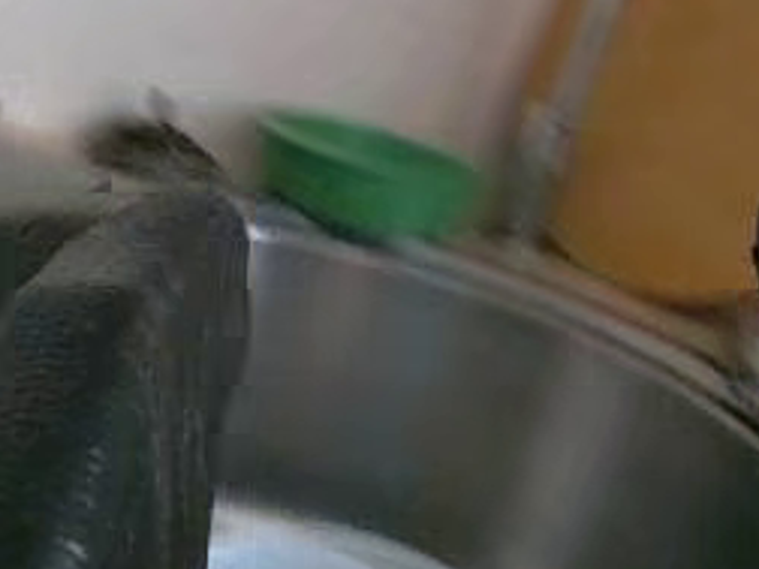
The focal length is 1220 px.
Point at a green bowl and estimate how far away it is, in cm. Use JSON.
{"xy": [432, 191], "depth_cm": 69.3}
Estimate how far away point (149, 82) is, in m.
0.711
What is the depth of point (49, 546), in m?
0.058
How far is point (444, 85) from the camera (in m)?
0.837
